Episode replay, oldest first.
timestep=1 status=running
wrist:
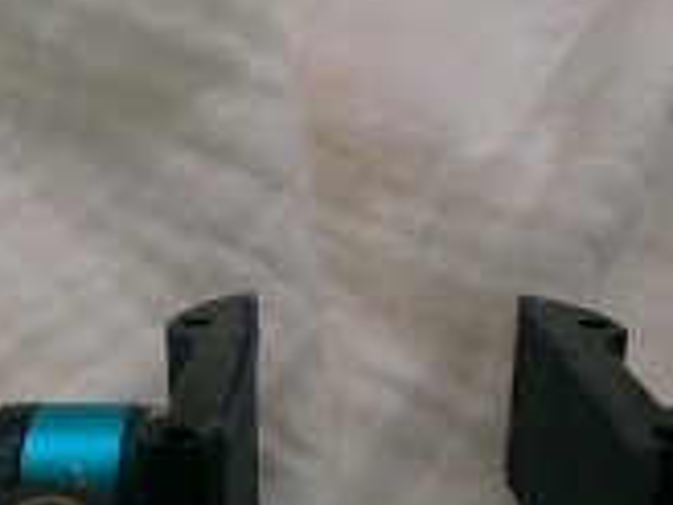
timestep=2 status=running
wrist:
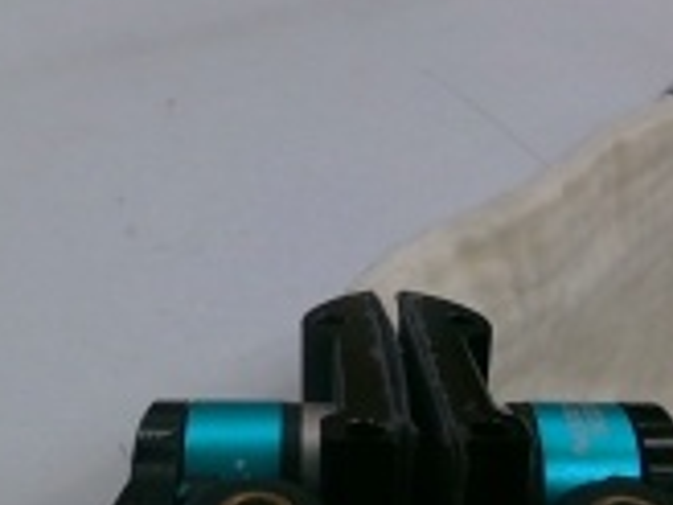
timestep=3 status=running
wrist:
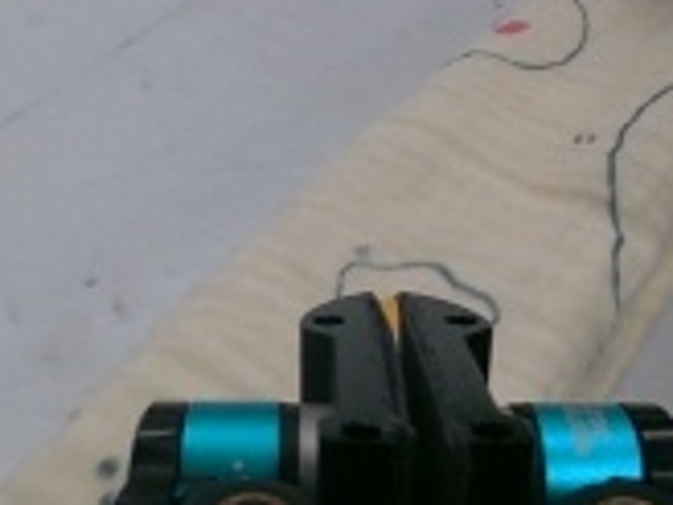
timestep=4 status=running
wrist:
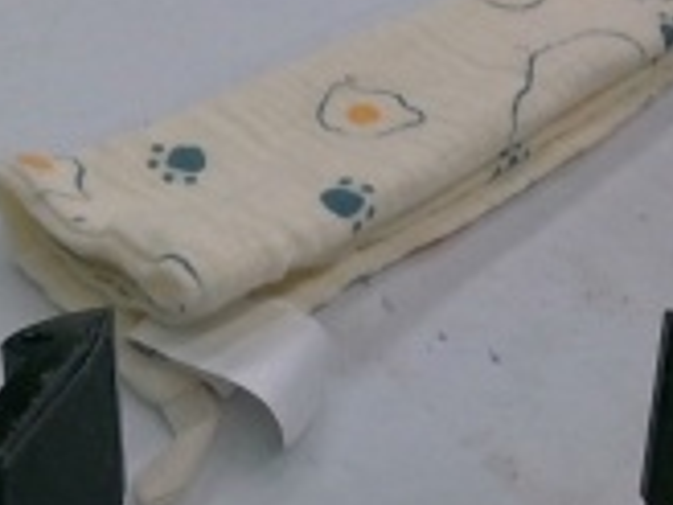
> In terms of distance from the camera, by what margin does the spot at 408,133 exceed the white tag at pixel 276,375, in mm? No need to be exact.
53 millimetres
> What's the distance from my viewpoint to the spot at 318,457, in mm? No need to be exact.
195 millimetres
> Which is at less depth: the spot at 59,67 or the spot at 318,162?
The spot at 318,162
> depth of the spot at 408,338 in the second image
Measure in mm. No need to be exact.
105 millimetres
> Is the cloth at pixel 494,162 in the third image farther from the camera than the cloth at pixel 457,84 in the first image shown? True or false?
True
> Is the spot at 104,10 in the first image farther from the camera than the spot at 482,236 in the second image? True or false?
False
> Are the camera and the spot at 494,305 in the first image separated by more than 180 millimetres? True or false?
False
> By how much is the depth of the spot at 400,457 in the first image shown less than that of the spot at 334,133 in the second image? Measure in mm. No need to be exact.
198 millimetres
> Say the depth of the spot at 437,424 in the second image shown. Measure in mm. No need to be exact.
85 millimetres
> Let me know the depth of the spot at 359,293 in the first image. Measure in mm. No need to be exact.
122 millimetres
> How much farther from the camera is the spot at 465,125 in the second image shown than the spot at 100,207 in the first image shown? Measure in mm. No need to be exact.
210 millimetres
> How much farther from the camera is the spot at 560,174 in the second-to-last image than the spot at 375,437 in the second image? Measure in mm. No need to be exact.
111 millimetres
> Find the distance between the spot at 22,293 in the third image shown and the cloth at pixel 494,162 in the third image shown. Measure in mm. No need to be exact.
103 millimetres
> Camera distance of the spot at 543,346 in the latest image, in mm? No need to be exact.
230 millimetres
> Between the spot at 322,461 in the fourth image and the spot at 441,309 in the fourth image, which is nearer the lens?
The spot at 322,461 in the fourth image
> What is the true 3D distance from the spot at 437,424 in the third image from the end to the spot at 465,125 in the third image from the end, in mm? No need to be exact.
256 millimetres
